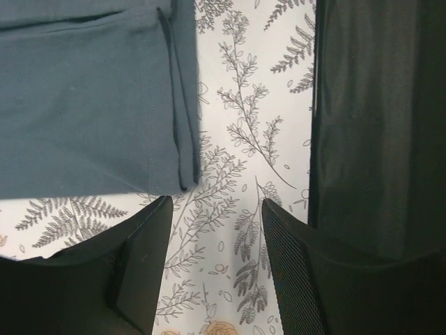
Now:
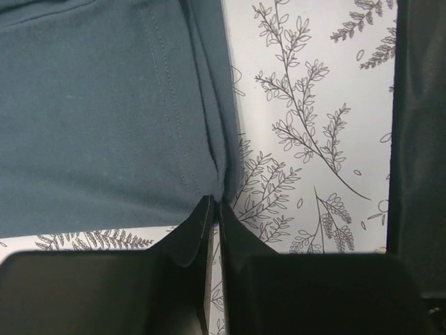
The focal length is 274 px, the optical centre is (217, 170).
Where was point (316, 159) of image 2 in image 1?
[257, 154]
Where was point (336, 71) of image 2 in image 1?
[273, 92]
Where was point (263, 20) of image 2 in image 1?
[225, 53]
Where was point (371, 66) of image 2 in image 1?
[297, 92]
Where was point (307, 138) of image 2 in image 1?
[252, 138]
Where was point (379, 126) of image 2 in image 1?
[302, 134]
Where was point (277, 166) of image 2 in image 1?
[228, 158]
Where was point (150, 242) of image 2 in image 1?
[125, 213]
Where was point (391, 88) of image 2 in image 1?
[310, 108]
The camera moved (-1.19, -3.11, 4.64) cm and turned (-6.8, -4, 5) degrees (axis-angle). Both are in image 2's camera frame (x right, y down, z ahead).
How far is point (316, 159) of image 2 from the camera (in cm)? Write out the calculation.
In image 1: (257, 154)
Lens distortion: small
Without the rotation = (257, 154) rotated by (6.8, 4, -5) degrees = (274, 116)
Parallax in y = 116 - 159 = -43 px
Pixels from centre = 116 - 170 = -54 px
Depth = (focal length × move down - pixels from centre × move ahead) / parallax = (274 × (-3.11) - (-54) × 4.64) / (-43) = (-852.14 - (-250.56)) / (-43) = -601.58 / (-43) = 14.0 cm
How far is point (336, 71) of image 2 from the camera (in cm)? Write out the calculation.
In image 1: (273, 92)
Lens distortion: small
Without the rotation = (273, 92) rotated by (6.8, 4, -5) degrees = (287, 48)
Parallax in x = 287 - 336 = -49 px
Pixels from centre = 287 - 217 = 70 px
Depth = (focal length × move right - pixels from centre × move ahead) / parallax = (274 × (-1.19) - 70 × 4.64) / (-49) = (-326.06 - 324.8) / (-49) = -650.86 / (-49) = 13.3 cm
